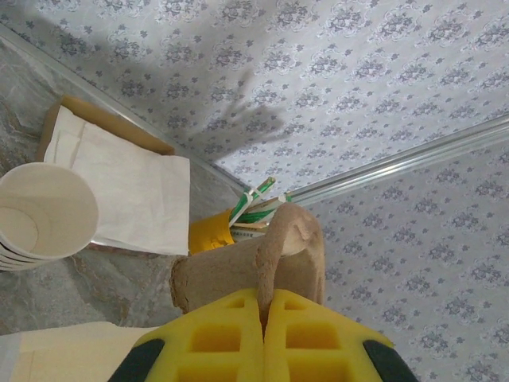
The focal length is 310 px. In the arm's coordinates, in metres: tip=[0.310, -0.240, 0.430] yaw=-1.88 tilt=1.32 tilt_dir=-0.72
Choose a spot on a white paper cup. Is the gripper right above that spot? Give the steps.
White paper cup: at (48, 204)
Where the gripper would land: (26, 353)
Error right in the image ≈ 0.021 m
Error up in the image ≈ 0.158 m
Image right, in the arm's axes = (cos(yaw), sin(yaw)) = (cos(-1.88), sin(-1.88)) = (-0.304, -0.953)
Image up, in the arm's axes = (-sin(yaw), cos(yaw)) = (0.953, -0.304)
Move = error right × image right + error up × image up = 0.021 × (-0.304, -0.953) + 0.158 × (0.953, -0.304) = (0.144, -0.068) m
Target = tip + move = (0.310, -0.240) + (0.144, -0.068) = (0.454, -0.308) m
Length of the move = √(0.144² + (-0.068)²) = 0.159 m
Lined up (within 0.02 m)? 0.159 ≥ 0.02, so no
